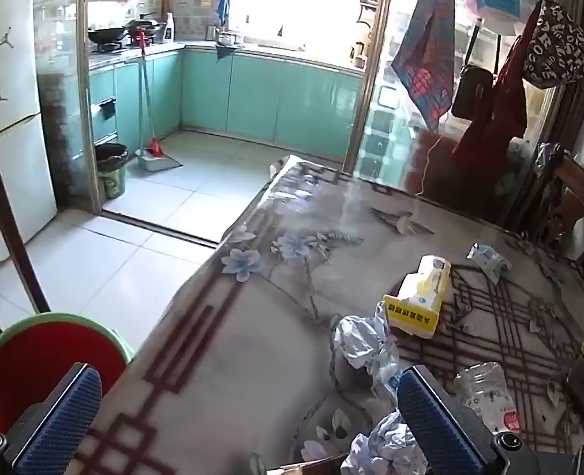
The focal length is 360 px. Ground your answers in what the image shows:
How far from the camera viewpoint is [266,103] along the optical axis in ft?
8.611

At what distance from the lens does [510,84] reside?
0.877 meters

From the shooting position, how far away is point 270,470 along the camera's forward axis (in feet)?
0.866

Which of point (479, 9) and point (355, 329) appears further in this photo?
point (479, 9)

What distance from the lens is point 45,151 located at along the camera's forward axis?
56.58 inches

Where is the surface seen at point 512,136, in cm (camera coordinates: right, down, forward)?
(72.5, -33.4, 95.8)

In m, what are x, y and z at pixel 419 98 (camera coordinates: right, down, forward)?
(0.438, -0.465, 1.075)

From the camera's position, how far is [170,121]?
8.737 ft

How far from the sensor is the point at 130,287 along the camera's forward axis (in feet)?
4.450

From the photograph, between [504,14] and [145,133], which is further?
[145,133]

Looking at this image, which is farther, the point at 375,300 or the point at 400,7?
the point at 400,7

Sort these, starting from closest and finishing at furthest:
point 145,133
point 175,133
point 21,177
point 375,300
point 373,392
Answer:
point 373,392
point 375,300
point 21,177
point 145,133
point 175,133

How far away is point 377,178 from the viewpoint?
1.329 metres

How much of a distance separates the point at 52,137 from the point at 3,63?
0.609 meters

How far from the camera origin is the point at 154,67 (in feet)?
7.144

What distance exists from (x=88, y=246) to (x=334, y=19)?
254.5cm

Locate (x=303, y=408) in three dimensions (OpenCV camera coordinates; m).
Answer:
(0.015, 0.169, 0.322)

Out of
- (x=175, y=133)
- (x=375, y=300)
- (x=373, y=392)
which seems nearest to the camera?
(x=373, y=392)

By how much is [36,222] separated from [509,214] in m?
2.186

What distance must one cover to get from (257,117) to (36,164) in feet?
5.699

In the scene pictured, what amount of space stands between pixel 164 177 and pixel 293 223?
180.6 centimetres

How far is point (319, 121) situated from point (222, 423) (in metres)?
2.573

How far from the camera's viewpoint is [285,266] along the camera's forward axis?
1.620 feet
